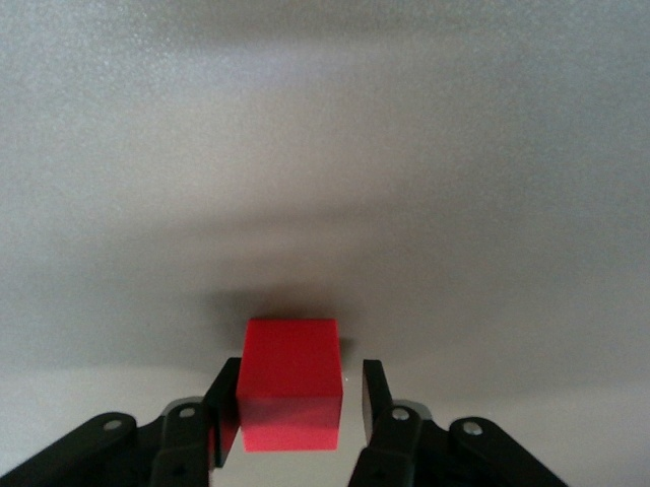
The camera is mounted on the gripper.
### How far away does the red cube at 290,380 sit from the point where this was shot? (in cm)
12.8 centimeters

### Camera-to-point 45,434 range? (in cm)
18.6 centimeters

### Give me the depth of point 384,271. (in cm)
14.0 centimeters

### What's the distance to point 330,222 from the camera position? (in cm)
12.9 centimeters

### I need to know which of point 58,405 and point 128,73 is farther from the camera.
Point 58,405

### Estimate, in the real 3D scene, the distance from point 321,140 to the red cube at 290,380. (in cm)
7.6 centimeters

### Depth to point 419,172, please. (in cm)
12.1 centimeters

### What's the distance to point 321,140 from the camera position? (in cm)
11.4 centimeters

